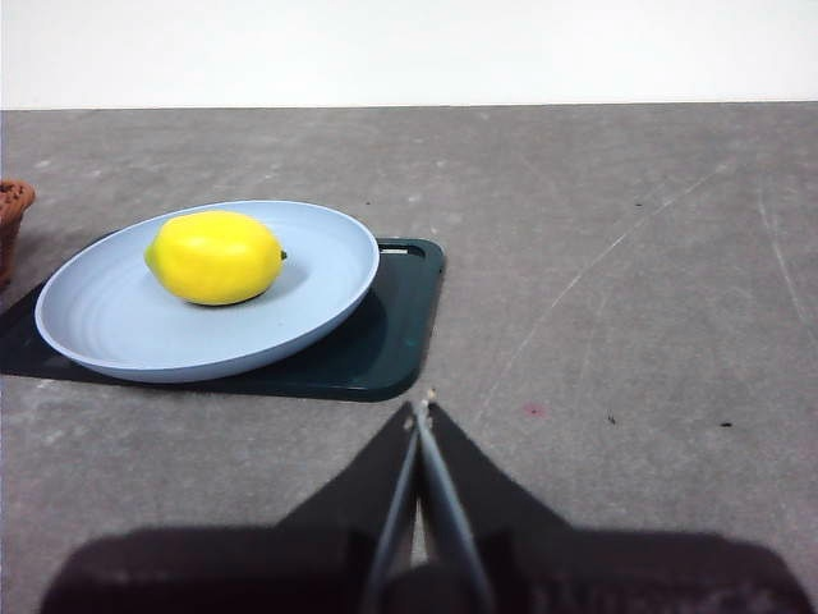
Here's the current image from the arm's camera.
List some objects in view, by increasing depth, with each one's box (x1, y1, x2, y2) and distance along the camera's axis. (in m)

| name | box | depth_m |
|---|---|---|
| black tray | [0, 238, 444, 402] | 0.322 |
| yellow lemon | [144, 210, 286, 306] | 0.330 |
| light blue plate | [35, 201, 380, 382] | 0.352 |
| brown wicker basket | [0, 179, 36, 289] | 0.387 |

